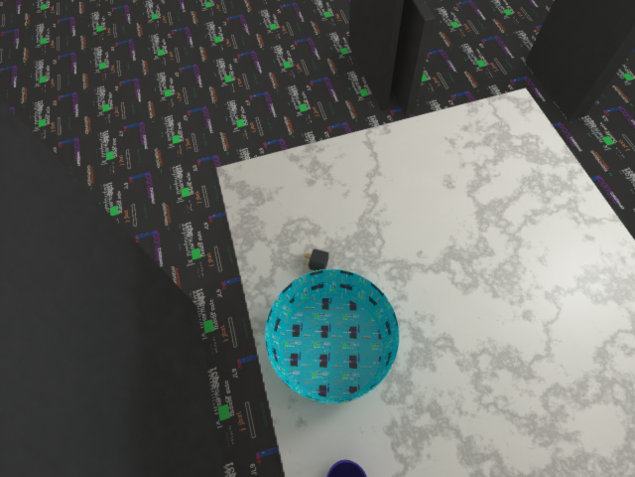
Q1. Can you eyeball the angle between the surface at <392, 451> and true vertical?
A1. 90°

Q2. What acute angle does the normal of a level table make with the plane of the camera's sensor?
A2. 63°

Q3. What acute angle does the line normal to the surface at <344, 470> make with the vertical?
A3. 0°

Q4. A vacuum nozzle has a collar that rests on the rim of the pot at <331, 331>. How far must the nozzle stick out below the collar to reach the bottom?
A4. 4.5 inches

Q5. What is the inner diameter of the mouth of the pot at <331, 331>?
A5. 10.0 inches

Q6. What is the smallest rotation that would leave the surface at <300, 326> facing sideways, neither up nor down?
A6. 90°

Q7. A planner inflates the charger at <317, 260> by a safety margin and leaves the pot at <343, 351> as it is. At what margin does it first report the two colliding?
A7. 1.8 inches

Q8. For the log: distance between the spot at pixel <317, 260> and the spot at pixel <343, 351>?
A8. 8.1 inches

